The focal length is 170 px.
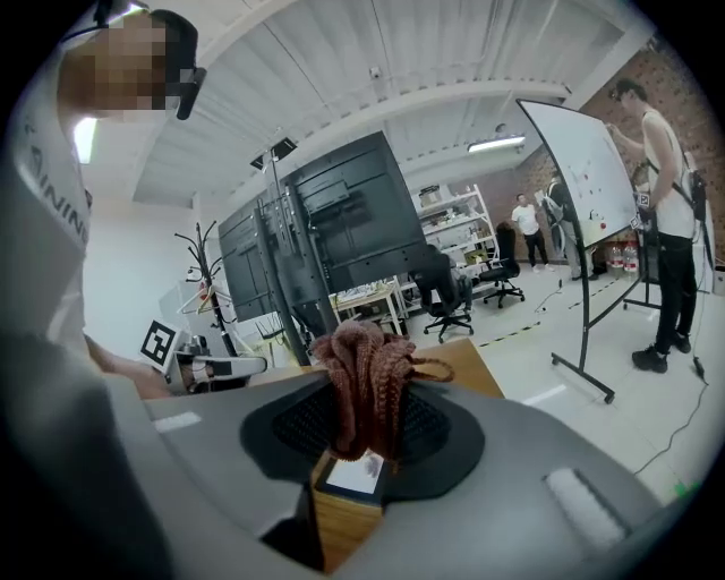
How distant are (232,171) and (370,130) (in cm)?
195.1

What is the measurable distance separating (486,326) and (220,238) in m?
2.702

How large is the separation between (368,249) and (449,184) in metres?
3.448

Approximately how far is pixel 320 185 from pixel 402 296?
2863 millimetres

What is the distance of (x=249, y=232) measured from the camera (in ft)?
2.460

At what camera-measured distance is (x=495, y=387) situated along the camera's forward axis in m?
0.264

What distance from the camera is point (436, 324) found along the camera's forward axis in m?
2.127

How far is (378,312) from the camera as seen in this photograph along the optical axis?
3445mm

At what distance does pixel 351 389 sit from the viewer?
94 mm

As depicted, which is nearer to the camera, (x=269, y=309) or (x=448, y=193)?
(x=269, y=309)

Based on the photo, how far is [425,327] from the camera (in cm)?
226.6

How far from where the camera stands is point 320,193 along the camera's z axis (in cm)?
63.5

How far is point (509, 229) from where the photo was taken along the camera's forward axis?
6.170 feet

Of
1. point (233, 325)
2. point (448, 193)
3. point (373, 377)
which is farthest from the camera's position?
point (448, 193)

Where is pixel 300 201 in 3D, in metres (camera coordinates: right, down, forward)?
(-0.268, -0.365, 0.649)

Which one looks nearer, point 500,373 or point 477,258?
point 500,373

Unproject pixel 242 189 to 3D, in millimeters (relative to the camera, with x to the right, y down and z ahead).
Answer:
(-1849, -1492, 2063)

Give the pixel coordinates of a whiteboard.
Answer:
[578,160]
